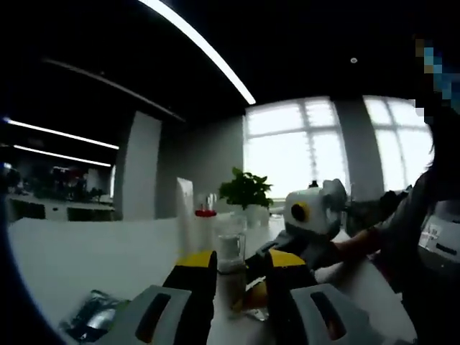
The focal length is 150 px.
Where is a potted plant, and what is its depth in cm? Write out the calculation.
Location: (246, 190)
Opposite edges: (232, 179), (265, 208)
Apparent span = sqrt((265 - 232)**2 + (208 - 179)**2) = 44 px
True span ~ 29.2 cm
Depth = focal length * true span / apparent span = 150 * 29.2 / 44 = 99.5 cm
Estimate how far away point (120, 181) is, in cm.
221.6
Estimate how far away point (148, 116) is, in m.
2.643
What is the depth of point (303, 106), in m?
2.395
